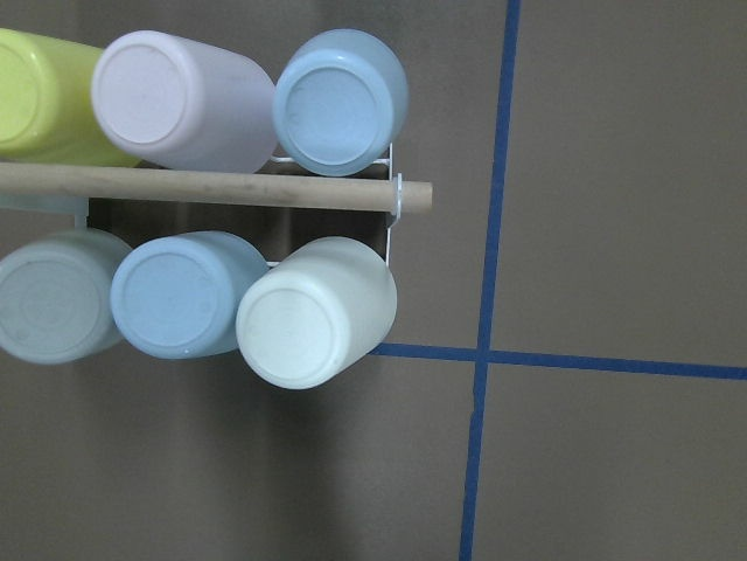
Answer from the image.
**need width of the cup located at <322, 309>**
5.9 cm, roughly.

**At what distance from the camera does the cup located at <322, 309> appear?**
The camera is 24.9 cm from the cup located at <322, 309>.

